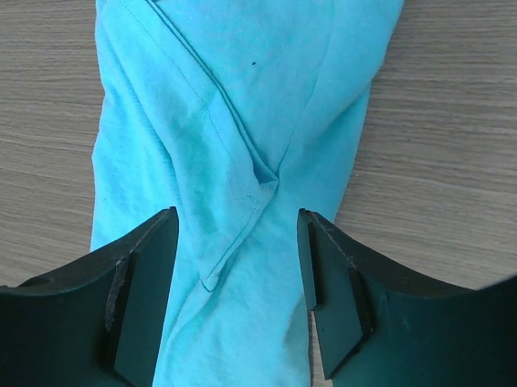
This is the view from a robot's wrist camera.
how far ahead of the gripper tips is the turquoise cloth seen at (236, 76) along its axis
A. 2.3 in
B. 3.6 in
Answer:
B. 3.6 in
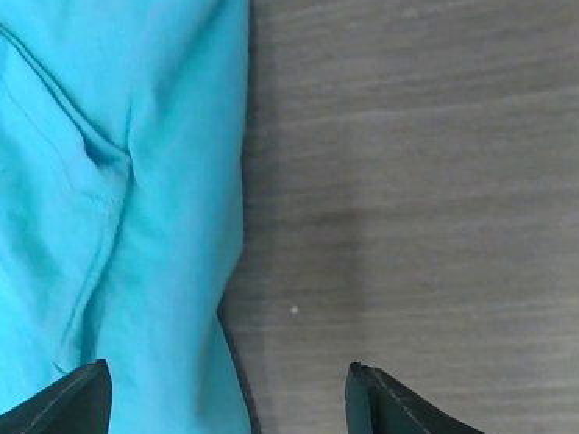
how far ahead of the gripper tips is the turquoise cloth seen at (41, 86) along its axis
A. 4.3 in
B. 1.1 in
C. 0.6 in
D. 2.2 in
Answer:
A. 4.3 in
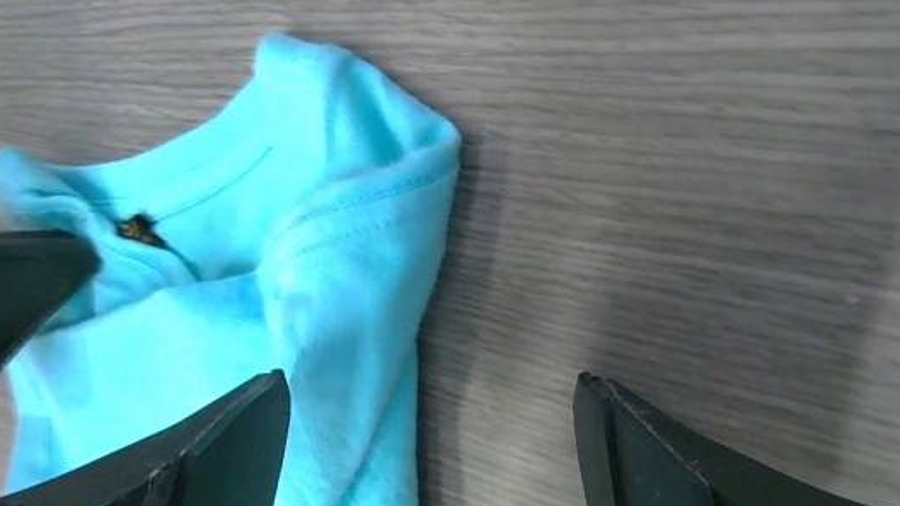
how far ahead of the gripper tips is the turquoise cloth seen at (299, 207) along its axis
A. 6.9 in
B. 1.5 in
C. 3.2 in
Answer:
B. 1.5 in
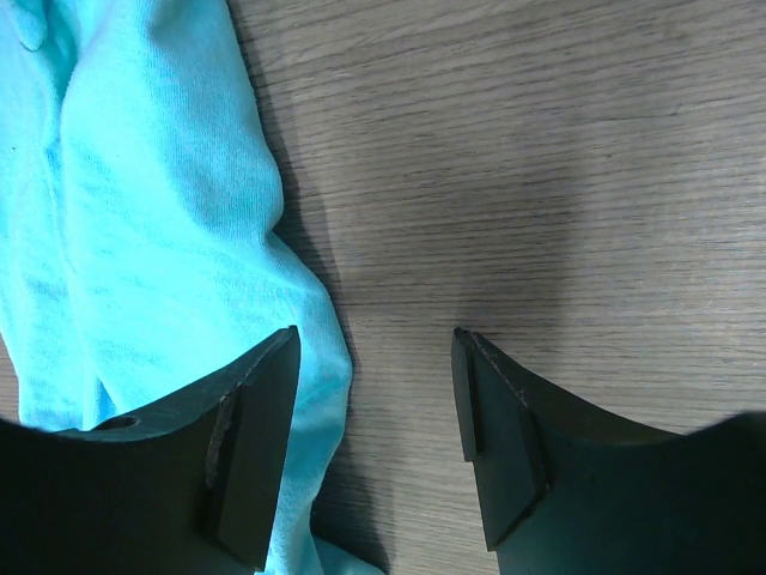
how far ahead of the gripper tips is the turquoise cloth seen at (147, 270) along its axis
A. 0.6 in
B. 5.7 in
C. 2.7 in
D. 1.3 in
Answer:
D. 1.3 in
